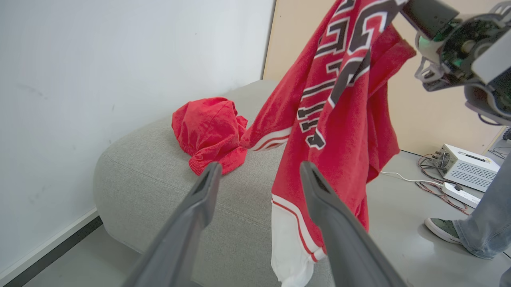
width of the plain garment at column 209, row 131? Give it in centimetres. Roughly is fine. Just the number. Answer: 15
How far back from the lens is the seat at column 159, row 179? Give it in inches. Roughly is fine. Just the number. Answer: 14
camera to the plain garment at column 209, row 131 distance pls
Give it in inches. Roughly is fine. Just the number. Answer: 14
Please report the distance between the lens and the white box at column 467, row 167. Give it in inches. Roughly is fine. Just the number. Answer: 43
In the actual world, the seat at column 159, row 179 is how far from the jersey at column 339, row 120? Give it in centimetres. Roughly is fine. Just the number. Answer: 33
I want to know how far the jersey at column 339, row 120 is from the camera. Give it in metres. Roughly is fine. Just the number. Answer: 0.17
